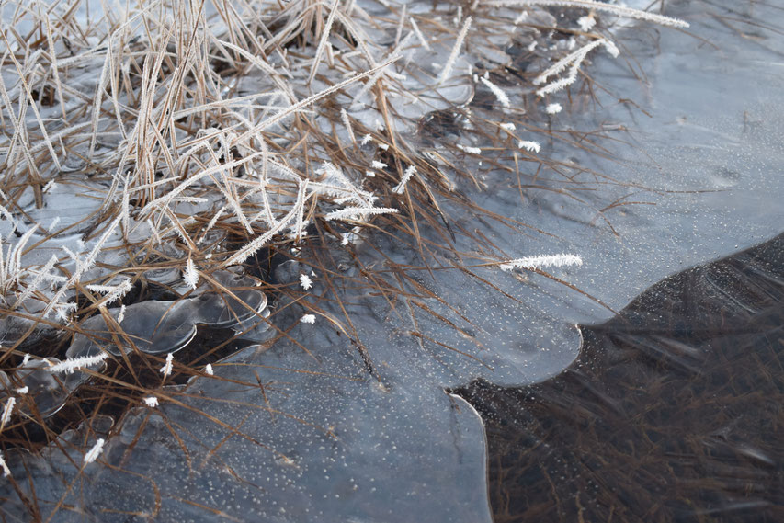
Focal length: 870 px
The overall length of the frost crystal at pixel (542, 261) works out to 5.5 cm.
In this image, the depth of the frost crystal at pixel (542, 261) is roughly 56.7 cm.
